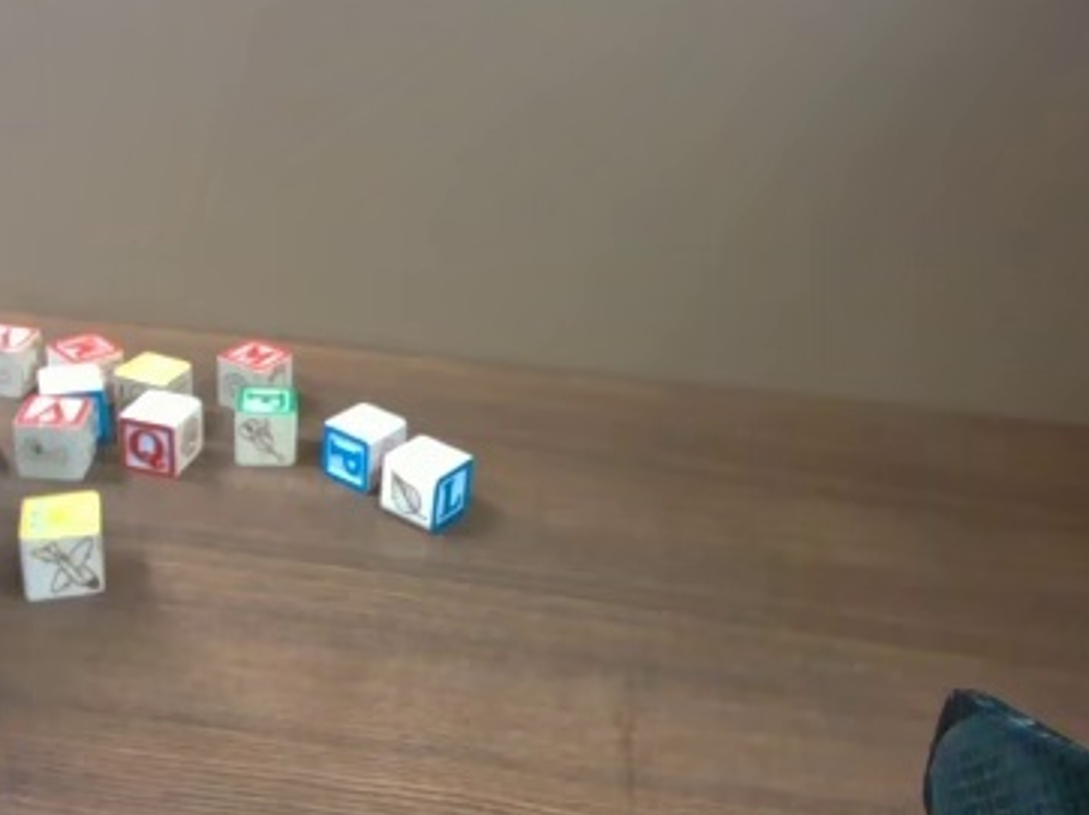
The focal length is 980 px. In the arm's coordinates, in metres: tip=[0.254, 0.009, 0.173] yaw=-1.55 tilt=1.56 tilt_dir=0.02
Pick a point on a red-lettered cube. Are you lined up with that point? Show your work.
Red-lettered cube: at (163, 413)
Spot straight below the gripper: below the picture
Error right in the picture ~ -0.131 m
Error up in the picture ~ 0.349 m
Picture right, in the arm's axes = (cos(yaw), sin(yaw)) = (cos(-1.55), sin(-1.55)) = (0.021, -1.000)
Picture up, in the arm's axes = (-sin(yaw), cos(yaw)) = (1.000, 0.021)
Move = error right * picture right + error up * picture up = -0.131 * (0.021, -1.000) + 0.349 * (1.000, 0.021) = (0.346, 0.138) m
Target = tip + move = (0.254, 0.009) + (0.346, 0.138) = (0.600, 0.147) m
Length of the move = sqrt(0.346**2 + 0.138**2) = 0.373 m
Lined up (within 0.02 m)? 0.373 >= 0.02, so no
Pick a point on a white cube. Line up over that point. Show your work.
White cube: at (425, 467)
Spot straight below the gripper: below the picture
Error right in the picture ~ -0.002 m
Error up in the picture ~ 0.320 m
Picture right, in the arm's axes = (cos(yaw), sin(yaw)) = (cos(-1.55), sin(-1.55)) = (0.021, -1.000)
Picture up, in the arm's axes = (-sin(yaw), cos(yaw)) = (1.000, 0.021)
Move = error right * picture right + error up * picture up = -0.002 * (0.021, -1.000) + 0.320 * (1.000, 0.021) = (0.320, 0.009) m
Target = tip + move = (0.254, 0.009) + (0.320, 0.009) = (0.574, 0.018) m
Length of the move = sqrt(0.320**2 + 0.009**2) = 0.320 m
Lined up before moving (within 0.02 m)? 0.320 >= 0.02, so no
